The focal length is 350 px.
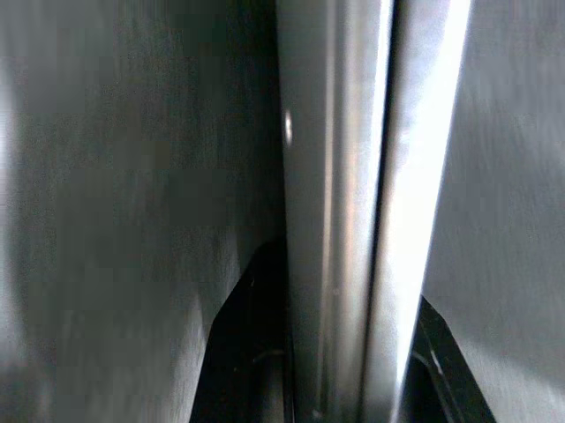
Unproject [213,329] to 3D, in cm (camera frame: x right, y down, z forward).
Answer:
(-1.3, 2.2, 6.5)

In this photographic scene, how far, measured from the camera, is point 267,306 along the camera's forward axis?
66mm

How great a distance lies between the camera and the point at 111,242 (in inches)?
3.17

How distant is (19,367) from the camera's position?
7.8 centimetres

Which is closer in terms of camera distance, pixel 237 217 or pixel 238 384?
pixel 238 384

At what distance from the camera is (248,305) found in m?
0.07

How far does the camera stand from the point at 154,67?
0.07 meters

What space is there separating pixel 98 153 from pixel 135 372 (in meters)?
0.05

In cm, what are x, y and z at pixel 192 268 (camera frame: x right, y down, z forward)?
(-2.3, 1.5, 9.0)

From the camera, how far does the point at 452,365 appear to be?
0.198 ft

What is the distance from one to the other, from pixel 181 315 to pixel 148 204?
32mm

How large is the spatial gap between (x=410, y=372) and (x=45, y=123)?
0.282 ft

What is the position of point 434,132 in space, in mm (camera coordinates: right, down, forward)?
(23, -12, 53)

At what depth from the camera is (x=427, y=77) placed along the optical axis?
0.168ft

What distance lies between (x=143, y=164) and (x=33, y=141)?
21 millimetres

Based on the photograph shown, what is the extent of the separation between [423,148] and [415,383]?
0.137 feet

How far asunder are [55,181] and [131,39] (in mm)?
34

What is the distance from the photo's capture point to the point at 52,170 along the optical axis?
0.237ft

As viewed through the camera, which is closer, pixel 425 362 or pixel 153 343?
pixel 425 362

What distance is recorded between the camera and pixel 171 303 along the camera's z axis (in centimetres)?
9.0

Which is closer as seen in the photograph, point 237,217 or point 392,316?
point 392,316
